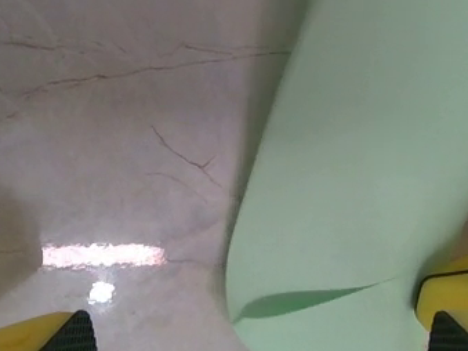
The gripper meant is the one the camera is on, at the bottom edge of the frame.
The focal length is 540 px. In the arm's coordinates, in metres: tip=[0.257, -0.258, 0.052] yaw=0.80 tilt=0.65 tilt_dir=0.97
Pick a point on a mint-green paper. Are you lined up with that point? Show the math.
Mint-green paper: pixel (434, 21)
Spot straight below the gripper: (164, 252)
Error right in the image ≈ 0.081 m
Error up in the image ≈ 0.043 m
Image right, in the arm's axes = (cos(yaw), sin(yaw)) = (cos(0.80), sin(0.80)) = (0.697, 0.717)
Image up, in the arm's axes = (-sin(yaw), cos(yaw)) = (-0.717, 0.697)
Move = error right · image right + error up · image up = 0.081 · (0.697, 0.717) + 0.043 · (-0.717, 0.697) = (0.026, 0.088) m
New position = tip + move = (0.257, -0.258) + (0.026, 0.088) = (0.283, -0.170) m
Length of the move = √(0.026² + 0.088²) = 0.092 m
Lined up (within 0.02 m)? 0.092 ≥ 0.02, so no
